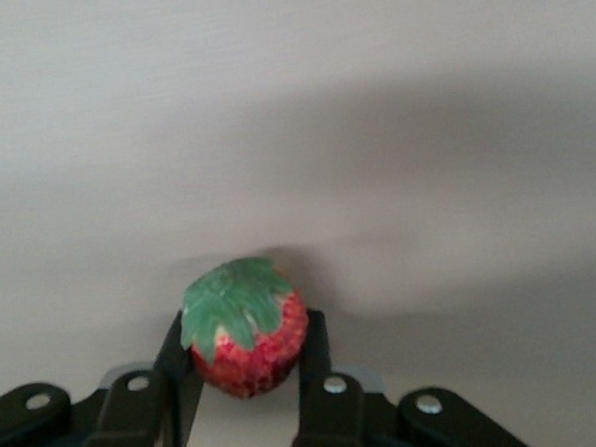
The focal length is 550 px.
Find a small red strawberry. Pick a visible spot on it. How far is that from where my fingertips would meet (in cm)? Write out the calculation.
Where the fingertips would meet: at (253, 342), depth: about 16.4 cm
Small red strawberry: at (244, 311), depth: about 12.9 cm
Forward = object depth - fingertip depth = 12.9 - 16.4 = -3.5 cm
Right of the fingertips: about 0.0 cm
Down from the fingertips: about -2.0 cm
Total distance = sqrt(forward^2 + right^2 + down^2) = sqrt((-3.5)^2 + 0.0^2 + (-2.0)^2) = 4.0 cm
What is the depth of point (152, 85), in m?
0.15
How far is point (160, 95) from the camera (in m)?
0.15
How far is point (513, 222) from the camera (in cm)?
14.8
